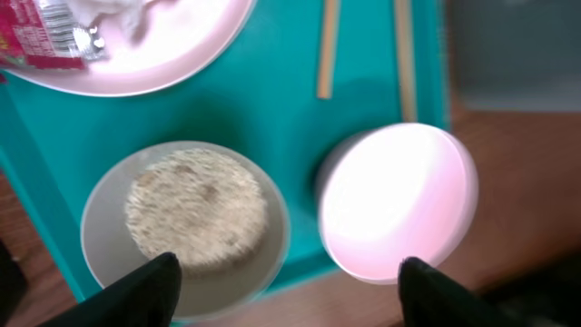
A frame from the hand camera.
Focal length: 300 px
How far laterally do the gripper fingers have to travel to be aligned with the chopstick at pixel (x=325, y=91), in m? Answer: 0.025 m right
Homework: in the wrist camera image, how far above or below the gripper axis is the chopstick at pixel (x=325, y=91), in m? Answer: 0.025 m up
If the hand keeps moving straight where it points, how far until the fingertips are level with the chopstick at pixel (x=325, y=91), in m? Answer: 0.149 m
